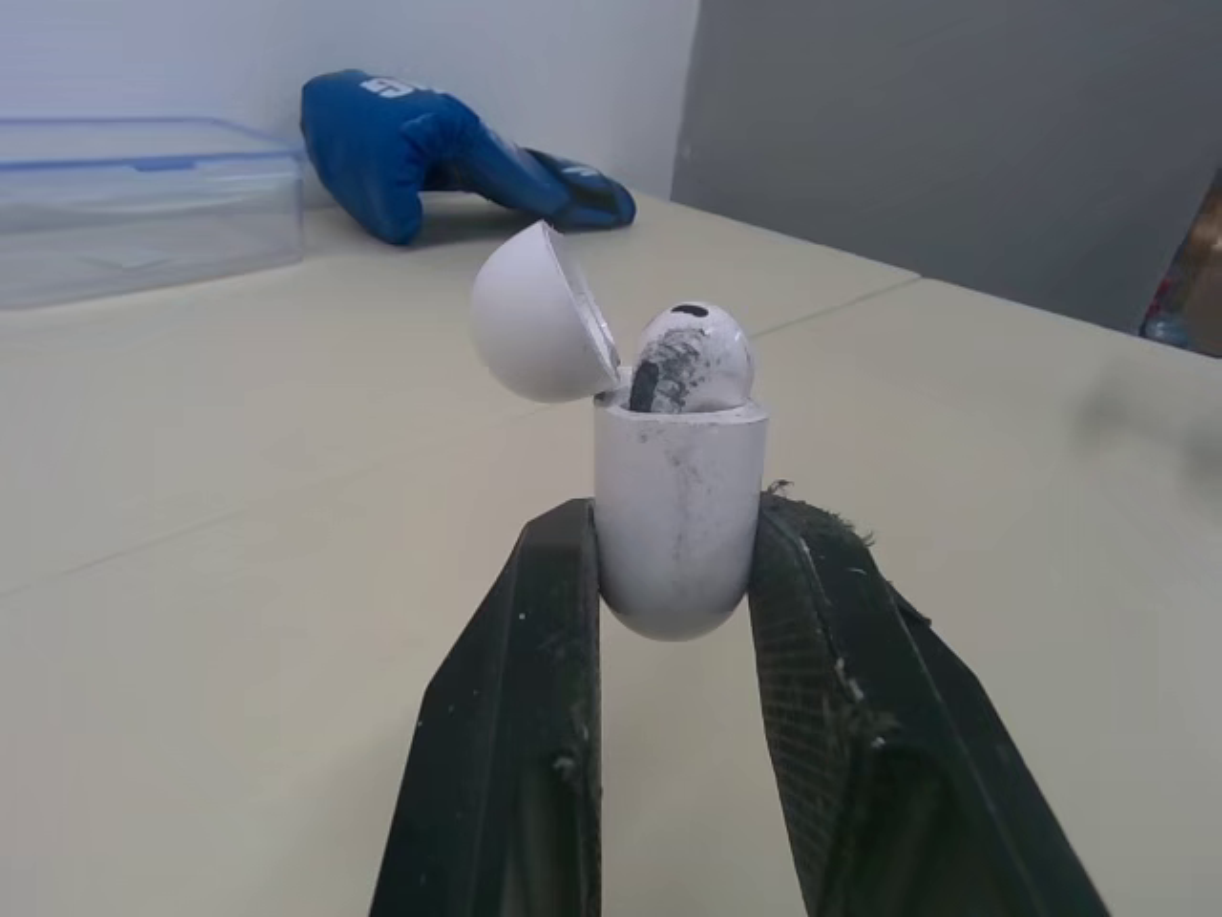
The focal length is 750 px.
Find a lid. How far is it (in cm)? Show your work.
Pixel: (541, 333)
Opposite edges: (500, 249), (572, 399)
Size in pixels = sqrt((572 - 500)**2 + (399 - 249)**2) = 166 px
Real size ~ 1.8 cm
Distance = focal length * real size / size in pixels = 750 * 1.8 / 166 = 8.1 cm
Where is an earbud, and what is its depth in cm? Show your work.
Pixel: (694, 362)
Opposite edges: (639, 355), (753, 362)
Size in pixels = sqrt((753 - 639)**2 + (362 - 355)**2) = 114 px
Real size ~ 1.3 cm
Distance = focal length * real size / size in pixels = 750 * 1.3 / 114 = 8.6 cm
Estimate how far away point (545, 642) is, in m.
0.066
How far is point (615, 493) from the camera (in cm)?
8.4
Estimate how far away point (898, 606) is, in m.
0.068
